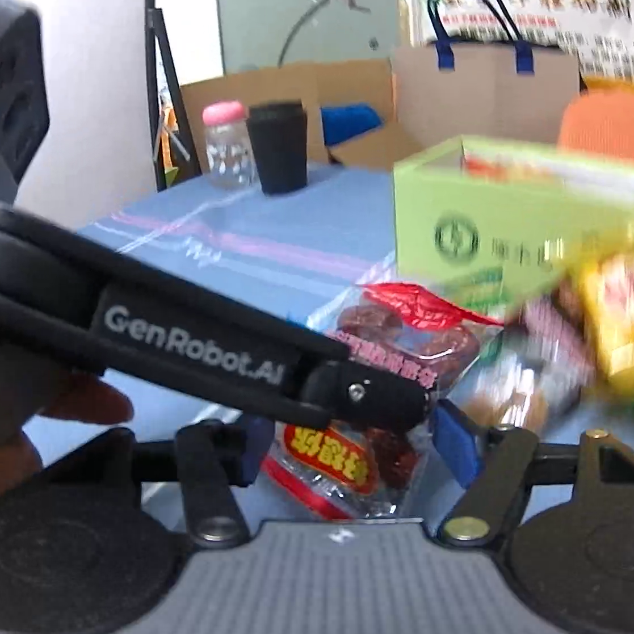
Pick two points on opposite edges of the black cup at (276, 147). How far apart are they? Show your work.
Actual size ≈ 7.4 cm
Endpoints: (253, 151), (307, 144)
Apparent size = √((307 - 253)² + (151 - 144)²) = 54 px
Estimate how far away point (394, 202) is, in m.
0.33
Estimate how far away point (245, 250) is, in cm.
42.7
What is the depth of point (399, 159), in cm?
83.9
